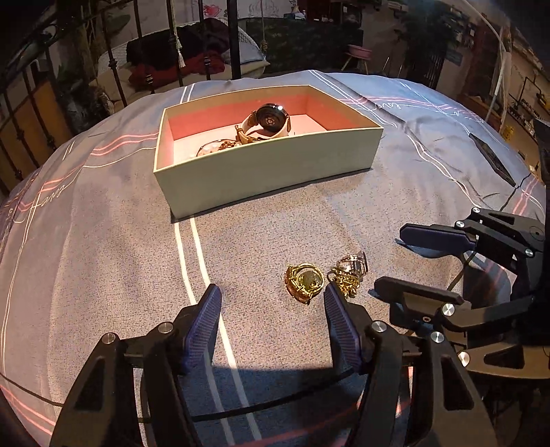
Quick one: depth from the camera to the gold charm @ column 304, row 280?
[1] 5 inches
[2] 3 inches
1
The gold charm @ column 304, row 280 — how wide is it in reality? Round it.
1 inch.
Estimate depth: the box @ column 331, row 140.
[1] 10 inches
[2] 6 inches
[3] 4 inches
2
